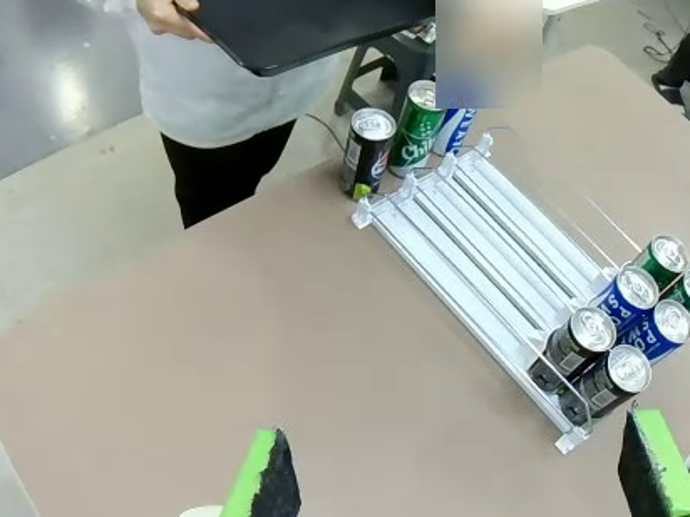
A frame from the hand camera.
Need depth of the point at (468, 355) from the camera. roughly 26.4 in
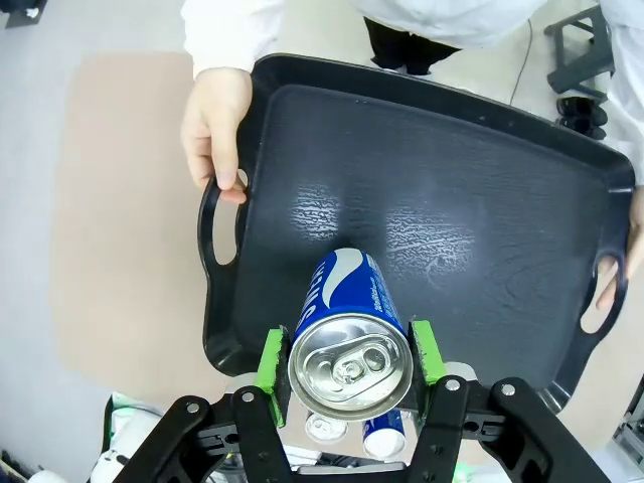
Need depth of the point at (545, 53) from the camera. roughly 47.6 in
